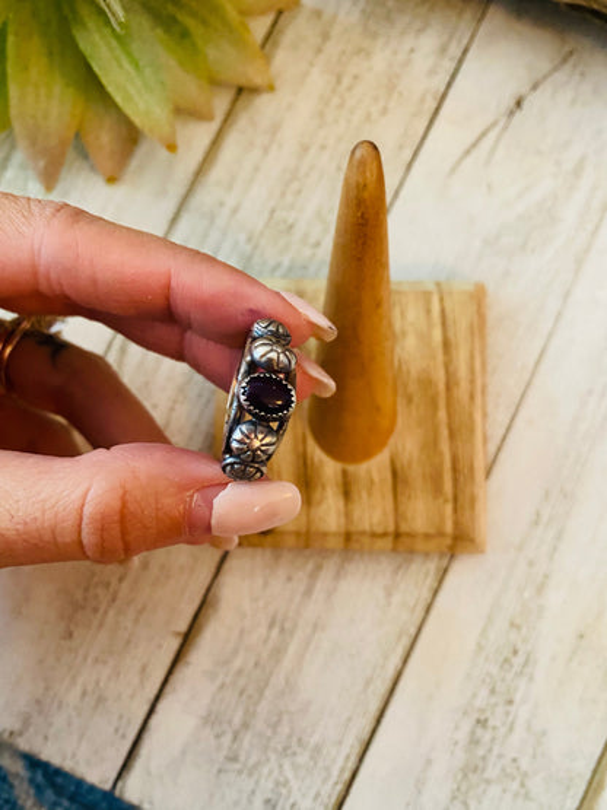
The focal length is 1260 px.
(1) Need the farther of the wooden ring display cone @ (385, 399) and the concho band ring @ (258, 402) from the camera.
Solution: The wooden ring display cone.
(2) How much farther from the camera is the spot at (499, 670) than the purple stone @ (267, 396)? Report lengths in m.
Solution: Around 0.068 meters.
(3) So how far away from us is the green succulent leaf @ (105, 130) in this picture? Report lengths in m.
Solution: Around 0.254 meters.
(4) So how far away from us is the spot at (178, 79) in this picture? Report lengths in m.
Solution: Around 0.246 meters.
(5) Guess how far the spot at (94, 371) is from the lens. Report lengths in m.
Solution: Around 0.230 meters.
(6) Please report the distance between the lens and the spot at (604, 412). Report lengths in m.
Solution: Around 0.252 meters.
